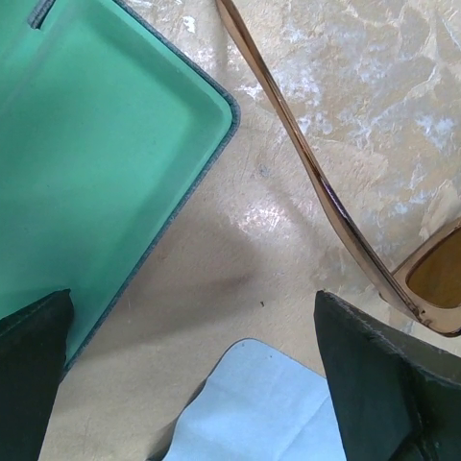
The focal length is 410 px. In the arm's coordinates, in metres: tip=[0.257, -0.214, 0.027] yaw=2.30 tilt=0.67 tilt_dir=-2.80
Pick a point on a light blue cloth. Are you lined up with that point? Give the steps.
Light blue cloth: pixel (257, 417)
Where the gripper would land if it went straight down: (181, 284)
Offset right in the picture ≈ 0.037 m
Offset up in the picture ≈ -0.071 m
Picture right, in the arm's axes = (cos(yaw), sin(yaw)) = (cos(2.30), sin(2.30)) = (-0.666, 0.746)
Picture up, in the arm's axes = (-sin(yaw), cos(yaw)) = (-0.746, -0.666)
Move = offset right × picture right + offset up × picture up = 0.037 × (-0.666, 0.746) + (-0.071) × (-0.746, -0.666) = (0.028, 0.075) m
Target = tip + move = (0.257, -0.214) + (0.028, 0.075) = (0.285, -0.139) m
Distance to move = √(0.028² + 0.075²) = 0.080 m
Lined up (within 0.02 m)? 0.080 ≥ 0.02, so no
